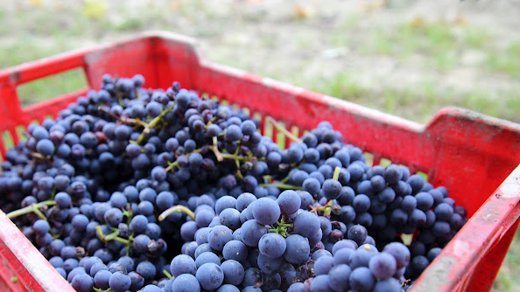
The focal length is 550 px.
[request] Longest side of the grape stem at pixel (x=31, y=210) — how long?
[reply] 4.6 cm
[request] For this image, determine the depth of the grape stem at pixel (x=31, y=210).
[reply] 51.1 cm
